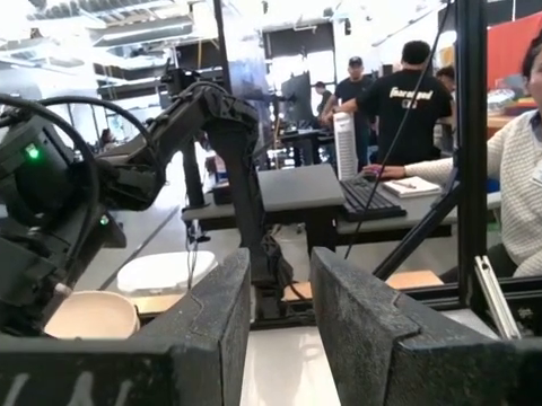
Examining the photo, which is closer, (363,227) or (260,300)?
(260,300)

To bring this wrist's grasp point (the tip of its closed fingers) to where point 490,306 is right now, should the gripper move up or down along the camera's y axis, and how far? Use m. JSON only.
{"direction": "down", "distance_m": 0.144}

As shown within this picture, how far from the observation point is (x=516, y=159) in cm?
107.5

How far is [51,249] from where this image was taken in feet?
0.870

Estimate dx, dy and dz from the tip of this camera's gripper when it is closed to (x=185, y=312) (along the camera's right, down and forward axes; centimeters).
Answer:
(-1.9, 0.0, -4.4)

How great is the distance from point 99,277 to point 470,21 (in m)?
3.052

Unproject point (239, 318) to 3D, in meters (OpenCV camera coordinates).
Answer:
(-0.007, 0.025, 0.080)

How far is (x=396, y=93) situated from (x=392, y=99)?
0.170 feet

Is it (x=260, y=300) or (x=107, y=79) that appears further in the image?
(x=107, y=79)

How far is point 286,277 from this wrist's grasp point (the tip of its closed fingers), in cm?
58.2

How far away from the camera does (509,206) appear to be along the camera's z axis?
106.9 centimetres

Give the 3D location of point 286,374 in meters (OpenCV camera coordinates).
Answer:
(0.022, 0.256, 0.542)

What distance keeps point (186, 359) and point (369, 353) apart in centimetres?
3.9

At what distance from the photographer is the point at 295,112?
11.624ft

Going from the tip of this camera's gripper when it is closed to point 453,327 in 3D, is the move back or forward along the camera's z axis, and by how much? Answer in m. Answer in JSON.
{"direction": "back", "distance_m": 0.047}

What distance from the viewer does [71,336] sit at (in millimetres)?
371

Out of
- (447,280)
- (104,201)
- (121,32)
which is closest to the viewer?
(104,201)

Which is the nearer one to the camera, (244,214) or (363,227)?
(244,214)

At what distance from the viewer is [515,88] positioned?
240.0 cm

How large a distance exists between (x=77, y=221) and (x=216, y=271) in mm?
255

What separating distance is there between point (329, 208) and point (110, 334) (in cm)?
67.6

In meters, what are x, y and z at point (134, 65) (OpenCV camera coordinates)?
(-1.784, -1.794, 4.676)

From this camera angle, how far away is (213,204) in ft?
3.443

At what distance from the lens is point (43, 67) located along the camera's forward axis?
441.0cm

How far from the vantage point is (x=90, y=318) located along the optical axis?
385 mm

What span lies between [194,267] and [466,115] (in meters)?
1.051

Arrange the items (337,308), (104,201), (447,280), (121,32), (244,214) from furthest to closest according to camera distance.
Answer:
(121,32), (447,280), (244,214), (104,201), (337,308)
